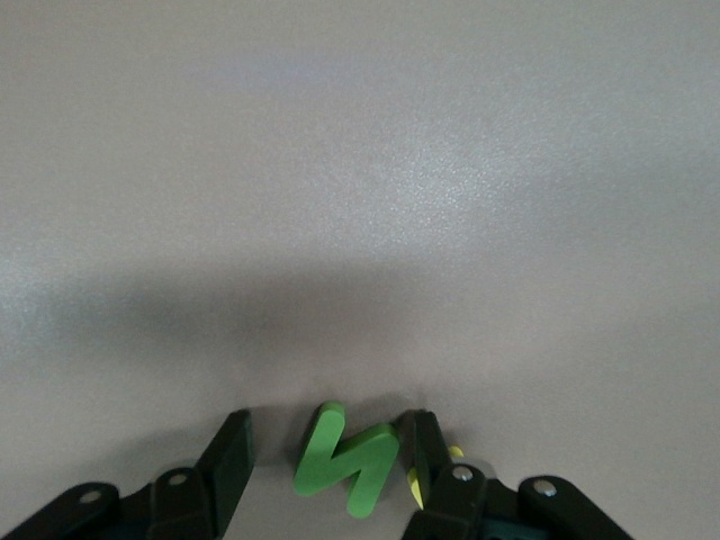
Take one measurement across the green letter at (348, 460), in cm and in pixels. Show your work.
True span: about 3.0 cm
Edge pixels: (307, 444), (386, 476)
Apparent span = sqrt((386 - 307)^2 + (476 - 444)^2) = 85 px
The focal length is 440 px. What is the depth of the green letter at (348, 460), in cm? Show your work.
Distance = focal length * true span / apparent span = 440 * 3.0 / 85 = 15.5 cm
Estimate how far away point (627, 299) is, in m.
0.15
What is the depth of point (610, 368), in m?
0.15
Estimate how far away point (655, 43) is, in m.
0.15
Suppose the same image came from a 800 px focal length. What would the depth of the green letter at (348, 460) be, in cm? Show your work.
Distance = focal length * true span / apparent span = 800 * 3.0 / 85 = 28.2 cm
